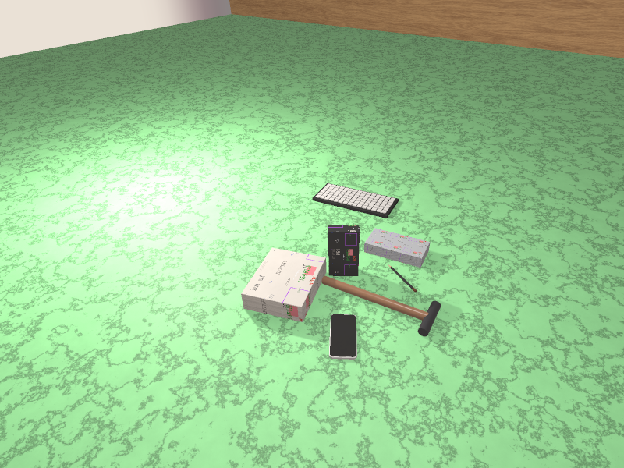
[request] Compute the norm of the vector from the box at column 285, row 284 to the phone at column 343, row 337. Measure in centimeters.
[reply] 21.8cm
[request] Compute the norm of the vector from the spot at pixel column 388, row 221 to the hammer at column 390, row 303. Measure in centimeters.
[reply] 42.6cm
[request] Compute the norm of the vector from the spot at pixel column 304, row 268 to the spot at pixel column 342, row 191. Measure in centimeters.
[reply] 52.4cm
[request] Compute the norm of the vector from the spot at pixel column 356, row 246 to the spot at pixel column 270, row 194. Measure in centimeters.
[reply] 59.3cm
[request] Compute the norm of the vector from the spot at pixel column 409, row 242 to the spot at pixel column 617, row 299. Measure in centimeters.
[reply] 57.2cm
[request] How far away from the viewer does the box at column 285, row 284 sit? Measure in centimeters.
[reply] 114.8cm
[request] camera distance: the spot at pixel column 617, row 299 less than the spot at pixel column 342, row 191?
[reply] Yes
